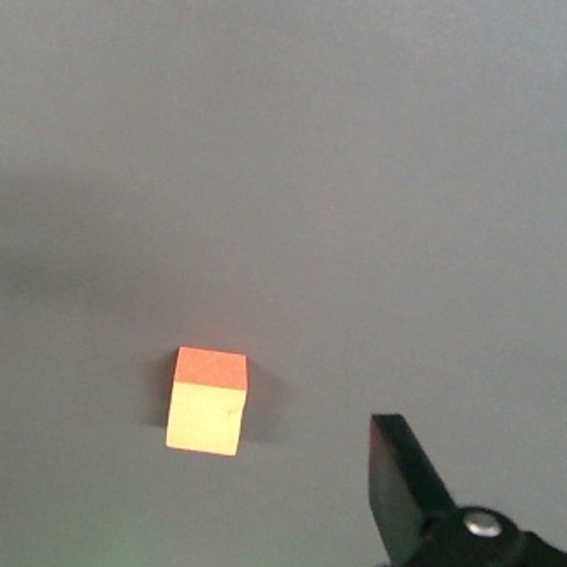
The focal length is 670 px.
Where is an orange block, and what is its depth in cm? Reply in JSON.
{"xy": [210, 377], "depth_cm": 55.7}
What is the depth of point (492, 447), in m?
0.609
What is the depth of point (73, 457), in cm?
63.0
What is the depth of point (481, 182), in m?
0.546
